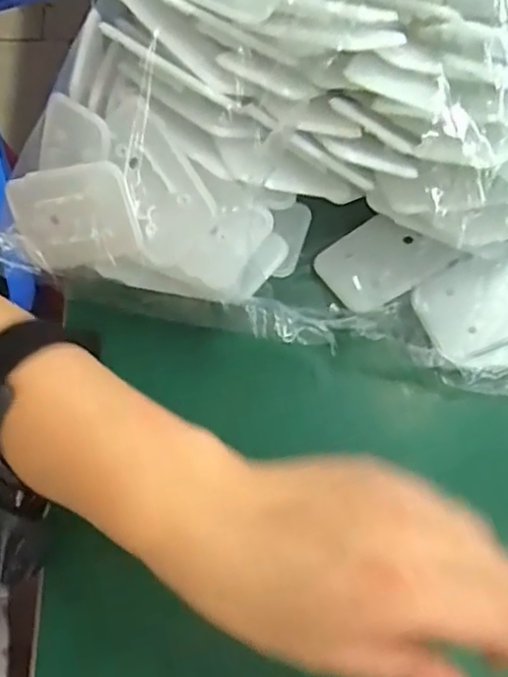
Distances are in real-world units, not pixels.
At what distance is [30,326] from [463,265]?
20.7cm

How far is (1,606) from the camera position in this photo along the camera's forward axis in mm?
360

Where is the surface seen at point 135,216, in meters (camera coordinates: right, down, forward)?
(-0.055, -0.054, 0.284)

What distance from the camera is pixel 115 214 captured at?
0.945 feet

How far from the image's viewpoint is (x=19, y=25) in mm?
1115

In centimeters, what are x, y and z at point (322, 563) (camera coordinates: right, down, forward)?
(2.0, 7.1, 19.8)

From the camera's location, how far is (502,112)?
26.6cm

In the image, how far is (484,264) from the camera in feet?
1.05

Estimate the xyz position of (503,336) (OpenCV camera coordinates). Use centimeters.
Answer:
(11.6, 0.0, 31.1)

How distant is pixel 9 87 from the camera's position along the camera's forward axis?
1.25m

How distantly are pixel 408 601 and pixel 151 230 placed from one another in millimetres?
184

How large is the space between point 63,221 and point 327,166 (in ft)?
0.41

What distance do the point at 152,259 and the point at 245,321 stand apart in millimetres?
52

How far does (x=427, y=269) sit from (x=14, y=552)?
0.23 meters

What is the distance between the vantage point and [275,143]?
28.1cm

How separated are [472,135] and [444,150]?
0.037ft

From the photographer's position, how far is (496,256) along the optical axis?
319 millimetres

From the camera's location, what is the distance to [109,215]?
0.29 metres
